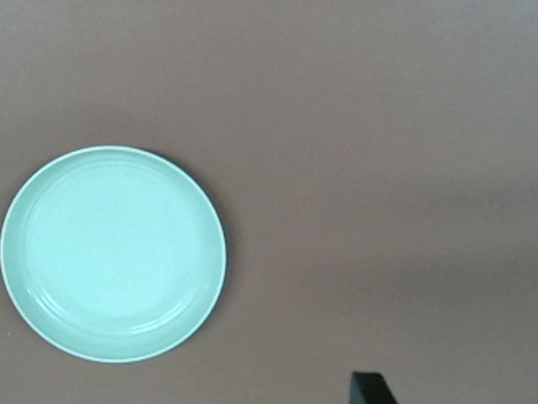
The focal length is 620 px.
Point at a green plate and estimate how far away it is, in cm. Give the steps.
Location: (112, 253)
Edges: (34, 174), (192, 332)
Span in the image = √((192 − 34)² + (332 − 174)²) = 223 px
Actual span ≈ 19.9 cm
Depth = focal length × actual span / span in the image = 620 × 19.9 / 223 = 55.3 cm
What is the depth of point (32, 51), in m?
0.540
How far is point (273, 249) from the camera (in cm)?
56.7
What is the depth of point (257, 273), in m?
0.570
